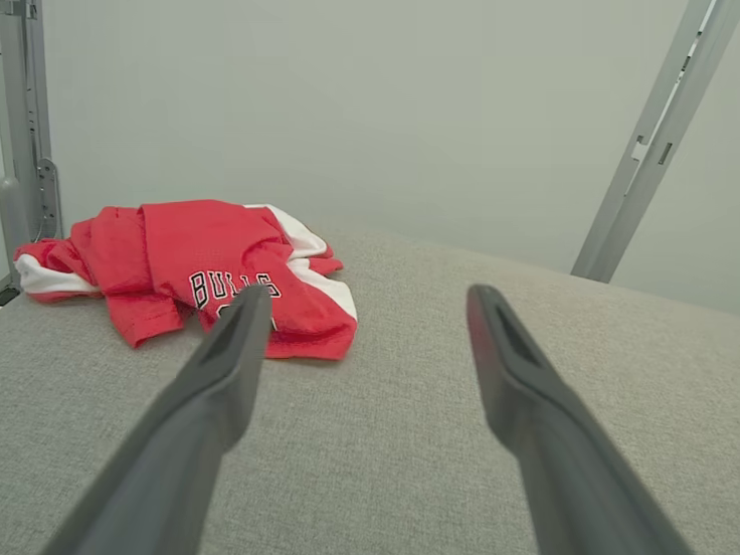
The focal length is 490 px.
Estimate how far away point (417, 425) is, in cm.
30.0
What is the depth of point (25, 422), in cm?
26.1
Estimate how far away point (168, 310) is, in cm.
32.6
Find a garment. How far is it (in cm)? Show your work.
Pixel: (158, 255)
Edges: (15, 260), (347, 287)
Size in pixels = sqrt((347 - 15)^2 + (287 - 260)^2) = 333 px
Actual size: about 24.9 cm
Depth = focal length * actual size / size in pixels = 490 * 24.9 / 333 = 36.6 cm
